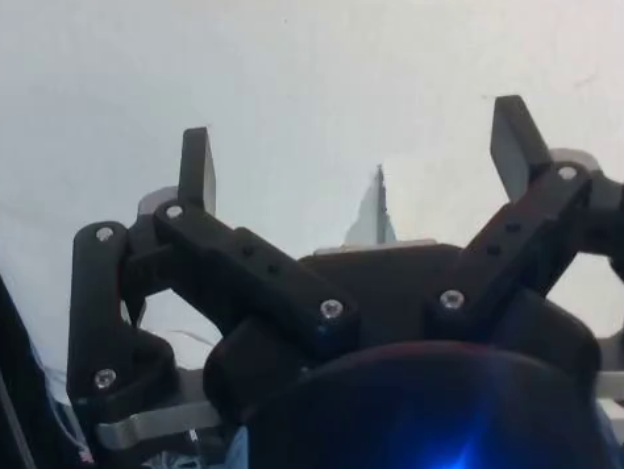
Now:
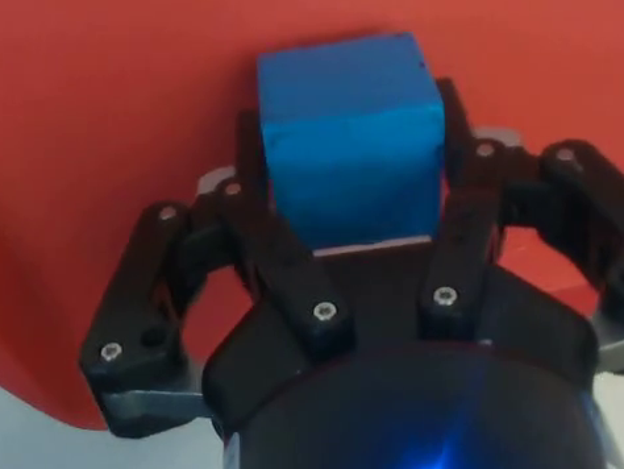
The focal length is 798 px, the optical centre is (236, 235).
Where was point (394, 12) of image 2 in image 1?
out of view
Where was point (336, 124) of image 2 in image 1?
out of view
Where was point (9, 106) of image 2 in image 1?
out of view
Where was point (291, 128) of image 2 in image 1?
out of view
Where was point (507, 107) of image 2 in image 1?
out of view
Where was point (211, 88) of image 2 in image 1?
out of view
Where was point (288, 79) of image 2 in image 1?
out of view
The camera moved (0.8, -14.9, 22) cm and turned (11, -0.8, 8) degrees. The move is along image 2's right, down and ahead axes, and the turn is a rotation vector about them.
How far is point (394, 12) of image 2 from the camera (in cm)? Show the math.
Same point in image 1: out of view, so can't triangulate
Depth ≈ 26.8 cm
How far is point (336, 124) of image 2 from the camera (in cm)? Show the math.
Same point in image 1: out of view, so can't triangulate
Depth ≈ 21.0 cm
